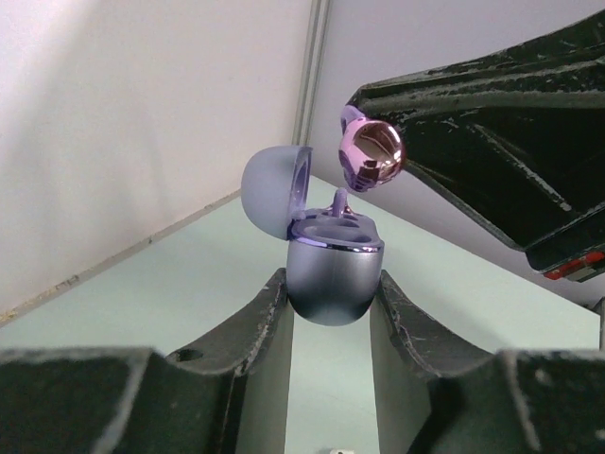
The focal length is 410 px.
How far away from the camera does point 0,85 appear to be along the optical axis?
44.6 centimetres

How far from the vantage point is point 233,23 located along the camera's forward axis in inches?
25.99

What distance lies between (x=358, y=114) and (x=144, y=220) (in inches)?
25.35

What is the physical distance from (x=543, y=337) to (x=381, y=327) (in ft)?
2.24

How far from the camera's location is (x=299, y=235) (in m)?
0.11

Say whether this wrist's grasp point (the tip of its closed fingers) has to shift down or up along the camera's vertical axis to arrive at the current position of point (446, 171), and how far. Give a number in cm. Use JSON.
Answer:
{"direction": "up", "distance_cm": 3.7}

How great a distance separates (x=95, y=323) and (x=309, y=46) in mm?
645

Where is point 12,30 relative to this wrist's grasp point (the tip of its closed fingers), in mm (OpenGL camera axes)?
(-302, 216, -285)

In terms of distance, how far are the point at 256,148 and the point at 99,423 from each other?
0.86 m

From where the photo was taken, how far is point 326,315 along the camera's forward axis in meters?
0.10

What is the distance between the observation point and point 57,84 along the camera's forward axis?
49.0cm

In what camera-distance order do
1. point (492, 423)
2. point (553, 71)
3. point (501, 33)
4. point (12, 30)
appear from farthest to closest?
1. point (501, 33)
2. point (12, 30)
3. point (553, 71)
4. point (492, 423)

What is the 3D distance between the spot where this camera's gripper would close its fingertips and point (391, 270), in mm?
596

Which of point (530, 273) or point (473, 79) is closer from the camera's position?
point (473, 79)

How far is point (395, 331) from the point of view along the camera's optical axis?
8.9cm

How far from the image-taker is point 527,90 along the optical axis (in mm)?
104

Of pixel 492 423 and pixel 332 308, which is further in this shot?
pixel 332 308

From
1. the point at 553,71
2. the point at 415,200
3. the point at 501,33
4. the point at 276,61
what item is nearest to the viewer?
the point at 553,71

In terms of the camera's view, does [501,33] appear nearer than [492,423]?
No

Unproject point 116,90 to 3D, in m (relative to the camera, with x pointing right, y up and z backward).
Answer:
(-0.241, 0.178, -0.552)

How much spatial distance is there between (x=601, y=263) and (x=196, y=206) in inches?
28.60

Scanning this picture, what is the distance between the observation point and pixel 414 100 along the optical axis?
0.366ft

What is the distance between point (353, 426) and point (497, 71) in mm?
103

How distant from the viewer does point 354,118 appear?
113 mm

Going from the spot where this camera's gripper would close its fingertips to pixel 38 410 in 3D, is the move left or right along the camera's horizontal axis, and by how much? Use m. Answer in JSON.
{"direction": "left", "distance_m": 0.033}

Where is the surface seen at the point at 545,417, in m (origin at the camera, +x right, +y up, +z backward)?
(0.018, -0.014, -0.029)

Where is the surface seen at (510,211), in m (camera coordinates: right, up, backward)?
(0.071, 0.005, -0.132)
